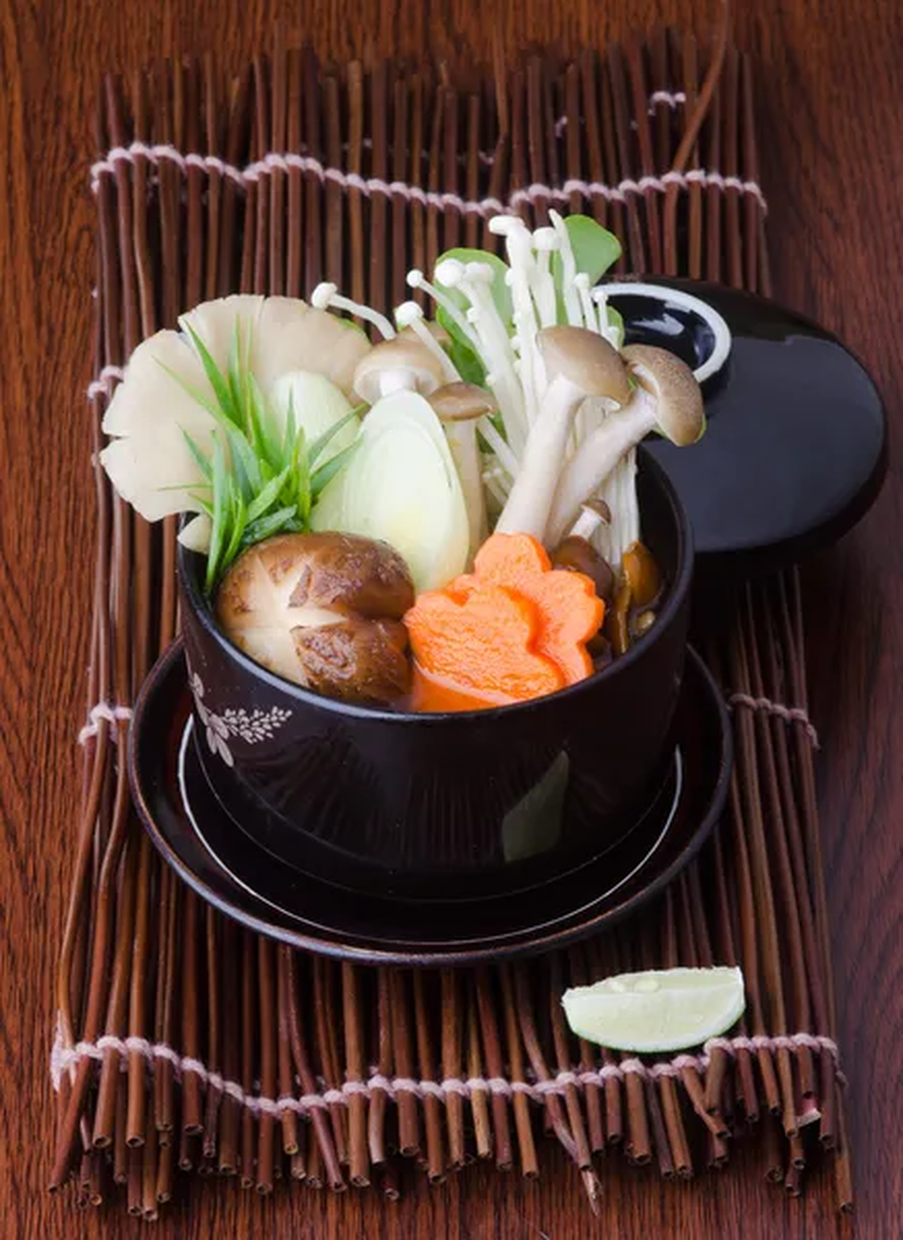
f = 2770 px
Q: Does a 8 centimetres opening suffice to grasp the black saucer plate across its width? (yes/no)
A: no
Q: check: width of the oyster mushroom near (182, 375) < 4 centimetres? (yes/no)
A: no
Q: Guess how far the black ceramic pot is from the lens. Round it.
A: 65 centimetres
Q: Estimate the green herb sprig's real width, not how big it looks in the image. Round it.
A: 4 centimetres
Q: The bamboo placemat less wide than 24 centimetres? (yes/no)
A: yes
